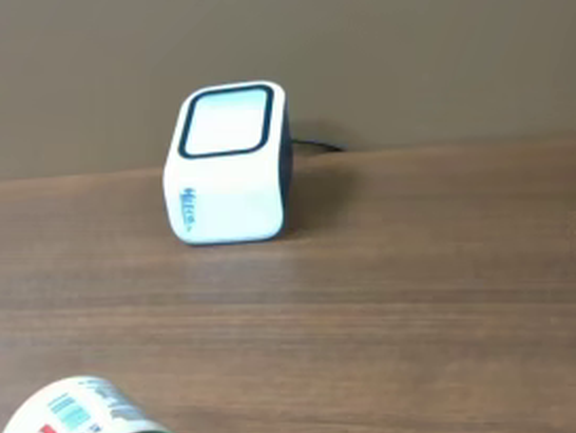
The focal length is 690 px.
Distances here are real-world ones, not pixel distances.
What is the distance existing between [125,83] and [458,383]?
43.1cm

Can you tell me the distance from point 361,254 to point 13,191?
398 mm

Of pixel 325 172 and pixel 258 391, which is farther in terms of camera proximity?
pixel 325 172

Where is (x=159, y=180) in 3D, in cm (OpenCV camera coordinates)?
(-12.3, -3.5, 65.1)

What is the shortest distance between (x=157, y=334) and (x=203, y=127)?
6.98 inches

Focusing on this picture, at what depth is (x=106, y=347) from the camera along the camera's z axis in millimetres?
432

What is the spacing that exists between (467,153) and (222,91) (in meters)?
0.214

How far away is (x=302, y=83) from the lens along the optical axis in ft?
2.008

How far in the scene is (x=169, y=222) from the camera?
22.29 inches

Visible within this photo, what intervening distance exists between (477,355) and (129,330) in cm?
21.6

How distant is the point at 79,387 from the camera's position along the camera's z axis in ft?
0.982

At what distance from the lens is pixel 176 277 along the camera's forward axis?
0.492 meters

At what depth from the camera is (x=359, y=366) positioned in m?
0.378

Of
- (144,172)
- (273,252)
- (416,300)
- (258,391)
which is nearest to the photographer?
(258,391)

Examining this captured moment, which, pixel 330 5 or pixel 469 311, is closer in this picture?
pixel 469 311

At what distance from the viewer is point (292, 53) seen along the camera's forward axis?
1.968 feet

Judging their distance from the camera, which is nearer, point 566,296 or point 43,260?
point 566,296

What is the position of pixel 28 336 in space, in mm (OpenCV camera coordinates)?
(-174, 80, 459)

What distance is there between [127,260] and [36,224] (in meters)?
0.135

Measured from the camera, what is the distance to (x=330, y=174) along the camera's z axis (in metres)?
0.596

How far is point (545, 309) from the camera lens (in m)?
0.393

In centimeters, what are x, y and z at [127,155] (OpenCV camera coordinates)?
(-16.1, -6.2, 68.2)

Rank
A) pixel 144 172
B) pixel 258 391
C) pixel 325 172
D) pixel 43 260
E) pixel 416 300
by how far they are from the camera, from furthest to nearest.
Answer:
1. pixel 144 172
2. pixel 325 172
3. pixel 43 260
4. pixel 416 300
5. pixel 258 391
